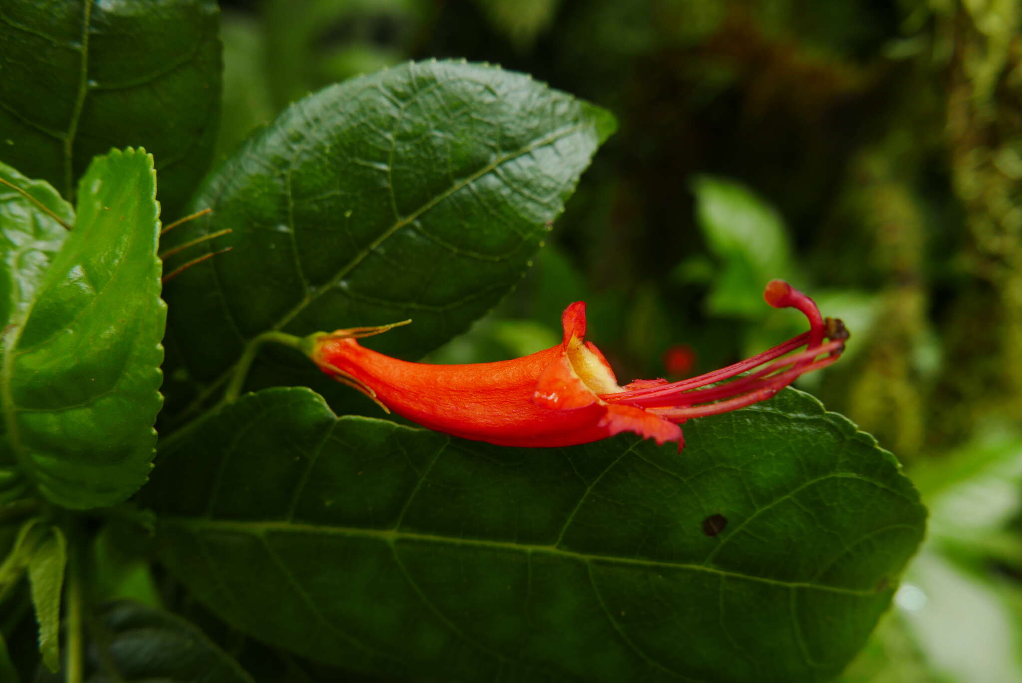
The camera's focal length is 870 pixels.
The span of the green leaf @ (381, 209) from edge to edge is 3.4cm.
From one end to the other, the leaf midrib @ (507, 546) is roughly 8.5cm.
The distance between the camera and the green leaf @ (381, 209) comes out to 10.5cm.
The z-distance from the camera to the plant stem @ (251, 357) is 11.0cm.
